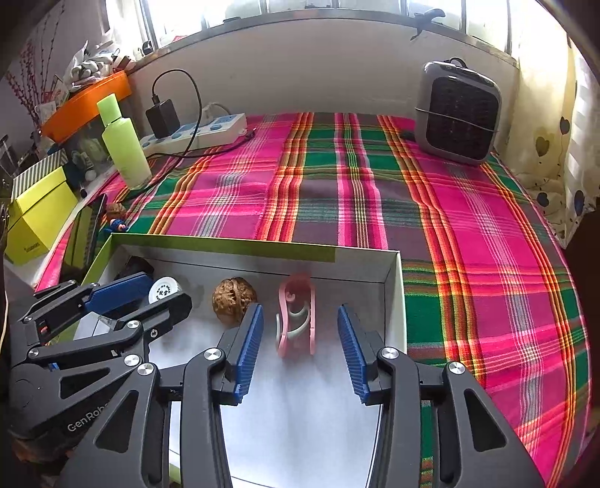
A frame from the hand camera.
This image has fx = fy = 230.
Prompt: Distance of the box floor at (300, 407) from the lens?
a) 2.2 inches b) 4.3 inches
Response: b)

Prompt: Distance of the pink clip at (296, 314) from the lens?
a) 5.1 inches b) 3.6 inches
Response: a)

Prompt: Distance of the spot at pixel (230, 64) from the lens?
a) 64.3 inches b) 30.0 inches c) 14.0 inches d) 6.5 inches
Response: c)

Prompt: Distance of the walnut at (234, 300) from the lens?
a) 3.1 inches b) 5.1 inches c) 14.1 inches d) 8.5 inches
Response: b)

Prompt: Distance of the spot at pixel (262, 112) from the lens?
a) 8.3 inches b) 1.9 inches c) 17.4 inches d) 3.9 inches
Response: c)

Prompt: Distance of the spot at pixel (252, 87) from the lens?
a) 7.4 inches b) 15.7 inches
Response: b)

